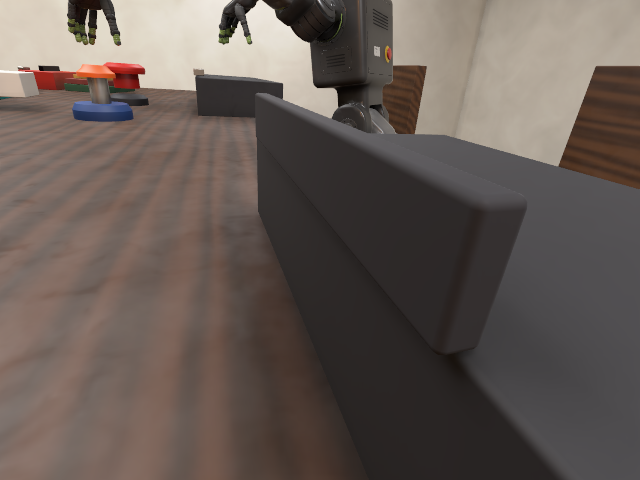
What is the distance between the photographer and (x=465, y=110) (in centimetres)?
376.4

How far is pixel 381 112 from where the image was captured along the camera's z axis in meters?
1.14

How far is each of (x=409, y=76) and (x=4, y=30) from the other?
2918 mm

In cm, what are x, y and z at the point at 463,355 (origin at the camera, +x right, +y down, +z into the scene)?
(2.6, 2.1, 6.2)

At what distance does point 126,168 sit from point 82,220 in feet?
0.52

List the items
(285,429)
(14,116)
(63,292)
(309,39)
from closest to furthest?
(285,429) < (63,292) < (14,116) < (309,39)

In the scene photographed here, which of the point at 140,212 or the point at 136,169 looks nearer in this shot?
the point at 140,212

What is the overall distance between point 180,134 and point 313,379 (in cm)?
59.4

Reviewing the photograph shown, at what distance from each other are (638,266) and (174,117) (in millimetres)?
891

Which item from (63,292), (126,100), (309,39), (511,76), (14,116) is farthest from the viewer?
(511,76)

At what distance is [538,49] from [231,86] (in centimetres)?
318.0

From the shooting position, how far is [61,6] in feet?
8.08

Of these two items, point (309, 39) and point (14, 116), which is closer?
point (14, 116)

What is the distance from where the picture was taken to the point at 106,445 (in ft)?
0.36

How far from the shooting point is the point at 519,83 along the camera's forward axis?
10.181 ft

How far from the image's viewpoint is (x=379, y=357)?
0.09 metres

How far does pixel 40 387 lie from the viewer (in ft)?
0.42

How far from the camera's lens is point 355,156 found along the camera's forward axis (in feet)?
0.28

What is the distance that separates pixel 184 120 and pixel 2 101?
51.1 centimetres

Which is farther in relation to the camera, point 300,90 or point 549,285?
point 300,90

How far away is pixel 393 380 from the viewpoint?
0.09 m

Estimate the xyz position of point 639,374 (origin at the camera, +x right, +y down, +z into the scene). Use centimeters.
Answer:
(5.6, 2.4, 6.0)

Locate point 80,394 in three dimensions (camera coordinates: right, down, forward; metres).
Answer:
(-0.090, 0.058, 0.127)
